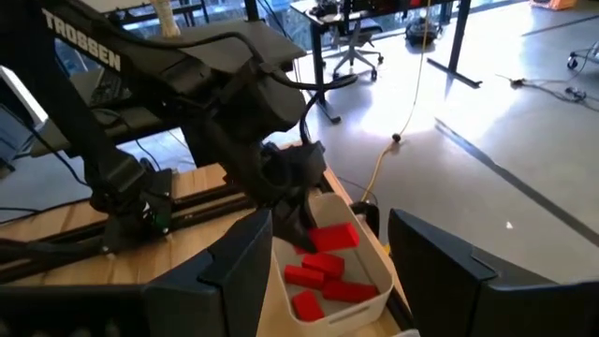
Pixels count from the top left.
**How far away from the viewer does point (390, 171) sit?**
~198.9 cm

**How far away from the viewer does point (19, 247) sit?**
~50.9 cm

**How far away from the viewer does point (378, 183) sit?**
~191.4 cm

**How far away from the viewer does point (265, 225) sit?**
~9.2 cm

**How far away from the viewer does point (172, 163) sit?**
~218.8 cm

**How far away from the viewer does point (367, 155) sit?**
~215.1 cm

